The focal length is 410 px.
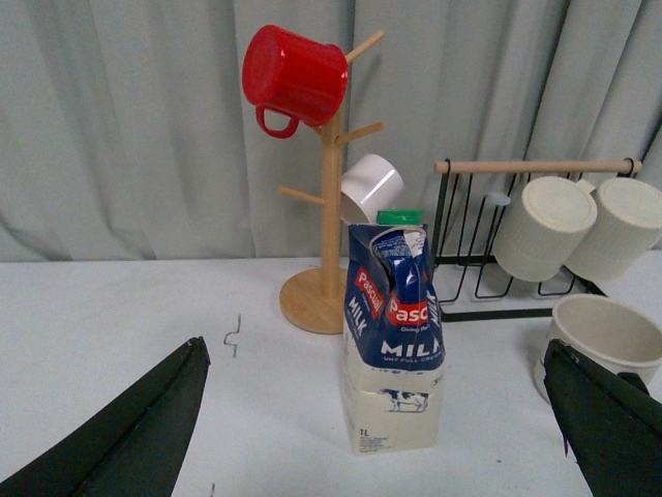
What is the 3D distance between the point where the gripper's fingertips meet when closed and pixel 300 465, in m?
0.282

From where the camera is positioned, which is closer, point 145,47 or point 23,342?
point 145,47

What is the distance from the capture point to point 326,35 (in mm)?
431

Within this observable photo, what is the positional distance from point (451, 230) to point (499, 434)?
28.5 centimetres

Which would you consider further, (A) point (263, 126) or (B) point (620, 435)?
(A) point (263, 126)

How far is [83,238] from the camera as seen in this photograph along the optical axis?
0.567 meters

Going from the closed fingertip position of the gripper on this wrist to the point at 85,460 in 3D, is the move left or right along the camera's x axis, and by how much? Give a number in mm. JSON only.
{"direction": "left", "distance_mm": 46}

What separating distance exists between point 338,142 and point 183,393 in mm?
352

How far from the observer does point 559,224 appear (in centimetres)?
40.1

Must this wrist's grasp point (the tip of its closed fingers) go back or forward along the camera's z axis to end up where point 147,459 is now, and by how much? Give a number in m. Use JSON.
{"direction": "back", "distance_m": 0.029}

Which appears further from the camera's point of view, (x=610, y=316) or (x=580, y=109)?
(x=580, y=109)

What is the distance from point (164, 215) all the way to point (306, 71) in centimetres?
30.4

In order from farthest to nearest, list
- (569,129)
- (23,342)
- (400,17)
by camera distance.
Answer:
(569,129)
(23,342)
(400,17)

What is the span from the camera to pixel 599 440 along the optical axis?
0.271 feet

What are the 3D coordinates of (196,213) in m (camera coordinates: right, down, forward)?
(-0.179, -0.055, 0.546)

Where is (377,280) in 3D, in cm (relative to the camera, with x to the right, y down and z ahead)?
(3.2, 1.8, 29.2)

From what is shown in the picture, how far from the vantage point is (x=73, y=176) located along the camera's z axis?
0.503 meters

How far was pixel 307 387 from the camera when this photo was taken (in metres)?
0.407

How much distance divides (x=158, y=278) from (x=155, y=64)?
0.272 m

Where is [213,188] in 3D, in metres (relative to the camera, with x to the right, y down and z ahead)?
(-0.150, -0.084, 0.525)

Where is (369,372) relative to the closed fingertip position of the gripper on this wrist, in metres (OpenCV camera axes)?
(0.018, 0.061, 0.189)

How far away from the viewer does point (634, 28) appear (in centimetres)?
43.9

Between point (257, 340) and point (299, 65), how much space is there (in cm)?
28.6

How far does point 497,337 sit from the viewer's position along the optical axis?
47.4 cm

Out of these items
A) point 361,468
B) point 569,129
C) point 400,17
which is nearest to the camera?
point 361,468

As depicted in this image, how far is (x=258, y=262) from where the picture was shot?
1.964ft

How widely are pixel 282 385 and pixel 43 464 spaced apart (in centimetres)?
36.2
